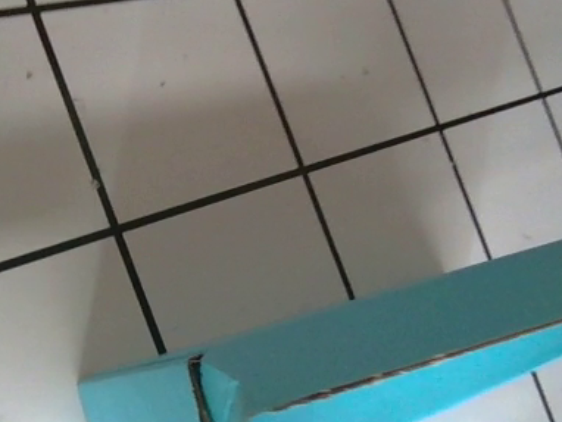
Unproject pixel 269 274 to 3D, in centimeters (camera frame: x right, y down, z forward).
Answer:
(-0.5, 3.0, 27.0)

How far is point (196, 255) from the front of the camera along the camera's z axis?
0.833ft

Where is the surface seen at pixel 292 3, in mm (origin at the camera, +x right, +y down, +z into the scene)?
(5, -108, 314)

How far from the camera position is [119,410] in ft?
0.568

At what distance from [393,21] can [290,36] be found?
0.074m

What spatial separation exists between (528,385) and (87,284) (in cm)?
25.3

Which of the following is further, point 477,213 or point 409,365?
point 477,213

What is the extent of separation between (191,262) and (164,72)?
8.8cm

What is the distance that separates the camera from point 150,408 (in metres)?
0.145

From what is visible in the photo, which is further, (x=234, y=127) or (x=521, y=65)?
(x=521, y=65)

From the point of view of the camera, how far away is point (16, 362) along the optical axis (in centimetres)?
20.8

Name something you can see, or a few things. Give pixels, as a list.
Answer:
- box (397, 341)

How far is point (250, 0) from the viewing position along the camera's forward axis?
30.1cm

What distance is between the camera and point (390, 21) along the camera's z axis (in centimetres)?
34.7

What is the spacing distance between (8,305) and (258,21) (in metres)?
0.183

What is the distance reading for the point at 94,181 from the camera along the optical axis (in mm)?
239

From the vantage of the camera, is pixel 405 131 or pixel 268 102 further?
pixel 405 131

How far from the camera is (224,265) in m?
0.260
